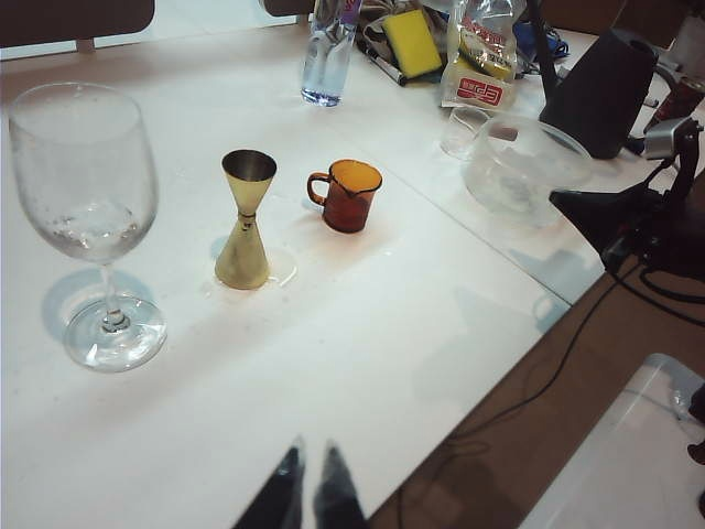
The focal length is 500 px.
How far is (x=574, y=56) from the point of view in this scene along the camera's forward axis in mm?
1180

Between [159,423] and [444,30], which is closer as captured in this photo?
[159,423]

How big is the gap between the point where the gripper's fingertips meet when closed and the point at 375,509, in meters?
0.30

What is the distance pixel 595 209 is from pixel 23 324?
503 mm

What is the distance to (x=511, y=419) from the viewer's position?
4.265 ft

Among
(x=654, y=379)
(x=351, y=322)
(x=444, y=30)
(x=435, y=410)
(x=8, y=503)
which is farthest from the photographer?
(x=444, y=30)

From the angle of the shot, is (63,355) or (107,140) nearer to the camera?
(107,140)

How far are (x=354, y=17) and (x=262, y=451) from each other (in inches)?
21.85

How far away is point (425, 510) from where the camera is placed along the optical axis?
1.08 m

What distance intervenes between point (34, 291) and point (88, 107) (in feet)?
0.66

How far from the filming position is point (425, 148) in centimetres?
73.0

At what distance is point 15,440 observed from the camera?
334 millimetres

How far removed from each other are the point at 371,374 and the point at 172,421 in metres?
0.16

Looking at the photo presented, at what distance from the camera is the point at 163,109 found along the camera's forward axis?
0.64 meters

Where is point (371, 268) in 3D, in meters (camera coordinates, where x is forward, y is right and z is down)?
(0.529, 0.010, 0.003)

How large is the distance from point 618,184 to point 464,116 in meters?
0.26

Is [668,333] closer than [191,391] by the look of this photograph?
No

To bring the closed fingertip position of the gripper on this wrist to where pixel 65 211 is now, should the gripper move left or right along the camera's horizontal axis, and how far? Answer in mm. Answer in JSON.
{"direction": "left", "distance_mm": 154}

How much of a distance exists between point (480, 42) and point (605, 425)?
624mm

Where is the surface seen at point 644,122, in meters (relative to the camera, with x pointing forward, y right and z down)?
(0.965, 0.543, -0.275)

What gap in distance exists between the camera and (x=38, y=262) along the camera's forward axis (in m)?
0.44

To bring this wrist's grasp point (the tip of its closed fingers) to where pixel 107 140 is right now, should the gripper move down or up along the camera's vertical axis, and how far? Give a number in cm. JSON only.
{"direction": "up", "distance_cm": 10.4}

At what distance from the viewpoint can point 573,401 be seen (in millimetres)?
1383

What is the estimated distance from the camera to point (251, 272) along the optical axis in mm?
464

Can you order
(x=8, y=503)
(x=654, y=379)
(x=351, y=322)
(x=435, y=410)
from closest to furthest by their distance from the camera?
1. (x=8, y=503)
2. (x=435, y=410)
3. (x=351, y=322)
4. (x=654, y=379)

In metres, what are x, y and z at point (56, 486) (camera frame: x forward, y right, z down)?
(0.321, -0.196, 0.142)

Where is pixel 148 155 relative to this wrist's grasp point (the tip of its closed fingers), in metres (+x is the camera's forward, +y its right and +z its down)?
(0.203, -0.117, -0.103)
